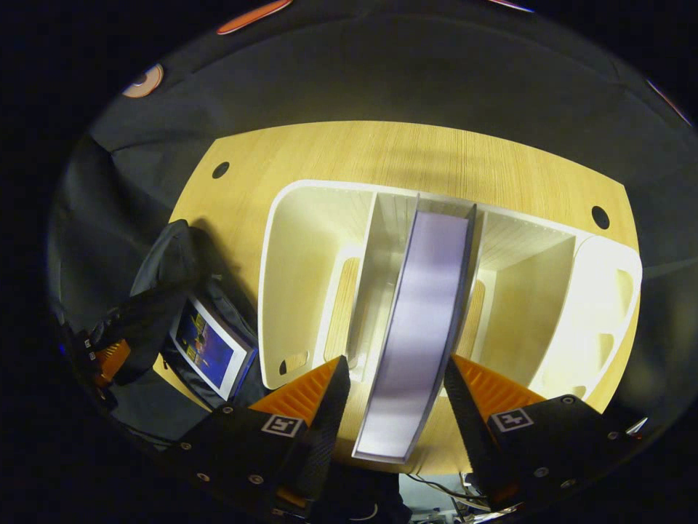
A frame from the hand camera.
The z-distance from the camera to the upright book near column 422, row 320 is 9.9 cm.
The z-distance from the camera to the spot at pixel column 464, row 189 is 33.9 cm.
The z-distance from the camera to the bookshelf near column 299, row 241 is 24.0 cm.
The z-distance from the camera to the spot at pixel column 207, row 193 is 49.4 cm.
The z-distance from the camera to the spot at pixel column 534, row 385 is 12.2 cm.
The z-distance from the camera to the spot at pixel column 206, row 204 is 48.6 cm.
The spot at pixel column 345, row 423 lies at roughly 29.6 cm from the camera.
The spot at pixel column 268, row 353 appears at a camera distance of 21.9 cm.
